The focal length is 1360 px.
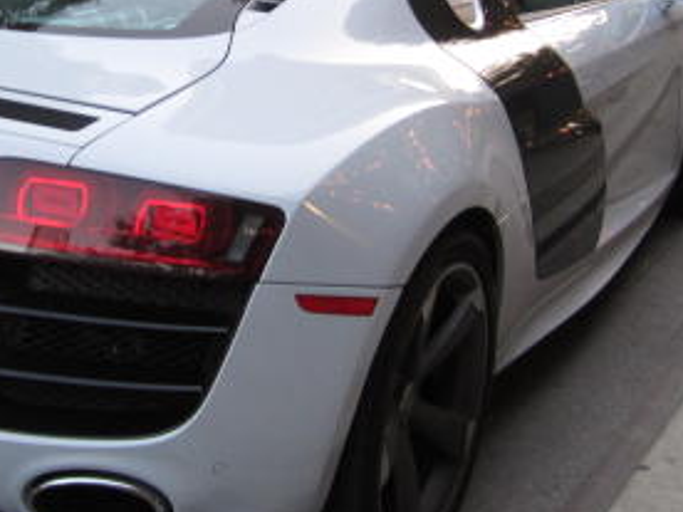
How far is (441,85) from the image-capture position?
2921 mm

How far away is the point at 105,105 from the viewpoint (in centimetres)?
239

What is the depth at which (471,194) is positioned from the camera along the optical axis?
2.86 meters

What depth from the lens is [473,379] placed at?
3.09 metres

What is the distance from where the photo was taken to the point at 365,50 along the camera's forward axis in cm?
284

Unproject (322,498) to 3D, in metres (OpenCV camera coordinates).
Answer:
(-0.04, 0.44, 2.53)

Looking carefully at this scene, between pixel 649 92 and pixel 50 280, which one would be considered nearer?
pixel 50 280

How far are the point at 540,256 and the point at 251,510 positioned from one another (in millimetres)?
1311

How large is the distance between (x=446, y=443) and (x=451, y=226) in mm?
498

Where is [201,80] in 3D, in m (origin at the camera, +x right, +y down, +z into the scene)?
(-0.26, -0.33, 2.53)

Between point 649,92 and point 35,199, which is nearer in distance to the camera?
point 35,199

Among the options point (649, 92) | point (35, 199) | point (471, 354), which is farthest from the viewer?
point (649, 92)

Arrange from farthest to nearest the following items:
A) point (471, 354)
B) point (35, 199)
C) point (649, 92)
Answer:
1. point (649, 92)
2. point (471, 354)
3. point (35, 199)

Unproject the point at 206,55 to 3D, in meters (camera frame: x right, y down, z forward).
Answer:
(-0.26, -0.39, 2.63)

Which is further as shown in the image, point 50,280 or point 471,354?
point 471,354

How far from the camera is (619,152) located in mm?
4195

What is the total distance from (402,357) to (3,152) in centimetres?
89

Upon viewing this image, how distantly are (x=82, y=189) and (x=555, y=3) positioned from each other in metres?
2.07

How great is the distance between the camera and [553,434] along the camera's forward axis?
380cm

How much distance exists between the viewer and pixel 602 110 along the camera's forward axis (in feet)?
13.0

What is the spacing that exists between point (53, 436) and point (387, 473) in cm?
76

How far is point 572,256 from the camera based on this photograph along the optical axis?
3763 millimetres

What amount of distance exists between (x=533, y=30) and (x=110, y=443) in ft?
6.02
